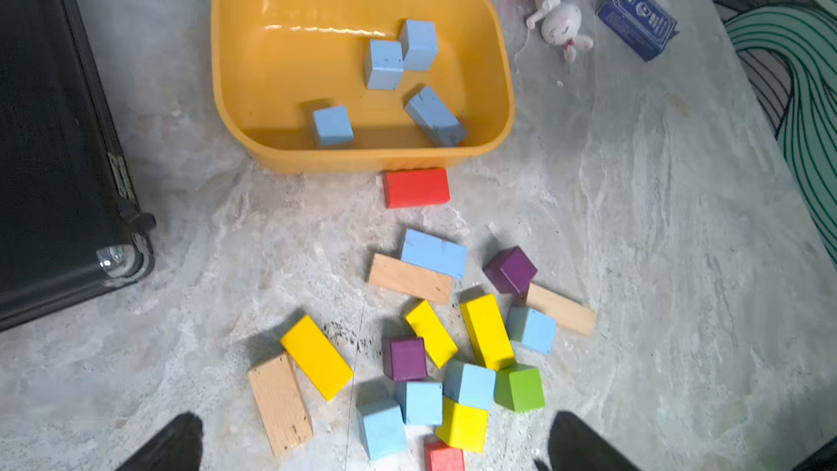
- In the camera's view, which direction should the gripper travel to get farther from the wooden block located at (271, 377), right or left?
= right
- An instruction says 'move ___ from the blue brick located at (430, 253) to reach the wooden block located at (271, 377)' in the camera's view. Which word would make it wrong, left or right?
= right
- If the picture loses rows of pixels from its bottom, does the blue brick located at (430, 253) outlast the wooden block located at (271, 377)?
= yes
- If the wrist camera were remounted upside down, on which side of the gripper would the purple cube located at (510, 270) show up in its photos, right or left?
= left
